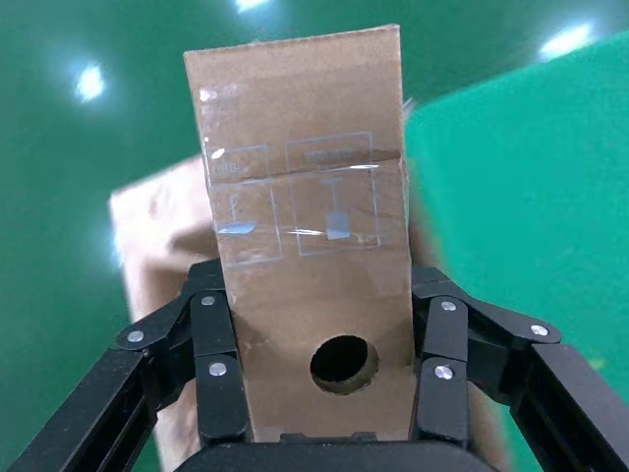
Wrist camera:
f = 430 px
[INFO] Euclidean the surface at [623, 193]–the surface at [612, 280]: 10.4cm
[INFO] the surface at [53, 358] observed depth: 65.0cm
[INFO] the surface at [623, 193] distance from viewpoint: 53.6cm
